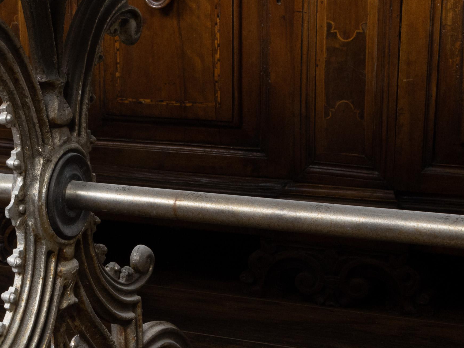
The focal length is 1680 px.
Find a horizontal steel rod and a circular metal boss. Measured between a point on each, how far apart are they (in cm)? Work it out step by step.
Horizontal steel rod: at (307, 217), depth ≈ 127.6 cm
Circular metal boss: at (57, 194), depth ≈ 138.4 cm
Gap across the image ≈ 19.0 cm
Depth gap = 138.4 - 127.6 = 10.8 cm
Distance = √(gap across the image² + depth gap²) = √(19.0² + 10.8²) = 21.9 cm
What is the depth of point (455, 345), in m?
2.003
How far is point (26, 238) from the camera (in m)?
1.365
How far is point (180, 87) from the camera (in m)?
2.226
